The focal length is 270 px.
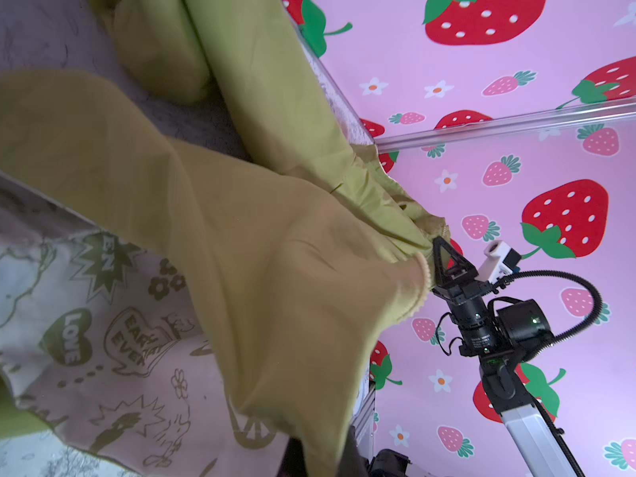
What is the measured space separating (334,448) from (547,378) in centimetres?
83.1

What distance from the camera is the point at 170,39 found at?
0.627 ft

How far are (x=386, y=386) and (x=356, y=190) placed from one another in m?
0.687

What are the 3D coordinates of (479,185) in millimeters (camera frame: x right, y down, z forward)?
(441, -134, 721)

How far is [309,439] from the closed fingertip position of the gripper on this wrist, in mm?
28

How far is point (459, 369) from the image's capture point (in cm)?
71.2

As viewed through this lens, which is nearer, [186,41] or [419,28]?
[186,41]

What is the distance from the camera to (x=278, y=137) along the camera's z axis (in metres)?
0.253

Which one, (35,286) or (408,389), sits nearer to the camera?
(35,286)

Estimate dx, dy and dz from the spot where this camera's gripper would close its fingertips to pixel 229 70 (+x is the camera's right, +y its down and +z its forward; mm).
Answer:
(-67, -173, 116)

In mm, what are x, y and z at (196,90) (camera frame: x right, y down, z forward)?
(-103, -117, 235)

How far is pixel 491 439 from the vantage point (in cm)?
66.3

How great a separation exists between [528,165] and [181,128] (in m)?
0.787

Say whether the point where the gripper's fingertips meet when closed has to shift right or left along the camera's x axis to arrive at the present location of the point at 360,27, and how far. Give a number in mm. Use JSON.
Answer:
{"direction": "right", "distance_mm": 68}

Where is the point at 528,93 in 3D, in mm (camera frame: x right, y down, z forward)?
(462, -295, 586)

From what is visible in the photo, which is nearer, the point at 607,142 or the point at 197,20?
the point at 197,20

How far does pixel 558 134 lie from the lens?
2.128ft

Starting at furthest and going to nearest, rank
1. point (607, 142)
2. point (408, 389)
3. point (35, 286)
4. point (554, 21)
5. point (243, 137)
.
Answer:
point (408, 389) > point (607, 142) > point (554, 21) > point (243, 137) > point (35, 286)

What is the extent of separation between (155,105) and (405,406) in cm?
88.7

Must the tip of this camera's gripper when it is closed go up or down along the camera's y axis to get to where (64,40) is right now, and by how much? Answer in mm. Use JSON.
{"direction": "up", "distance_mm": 173}

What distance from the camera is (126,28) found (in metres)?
0.190

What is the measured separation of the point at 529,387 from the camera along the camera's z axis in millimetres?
635

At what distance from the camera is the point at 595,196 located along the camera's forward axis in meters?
0.606

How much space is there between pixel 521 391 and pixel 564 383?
1.190 feet

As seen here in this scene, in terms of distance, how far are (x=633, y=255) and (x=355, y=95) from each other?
69.4cm

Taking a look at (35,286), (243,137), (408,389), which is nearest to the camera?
(35,286)

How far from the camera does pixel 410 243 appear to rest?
16.52 inches
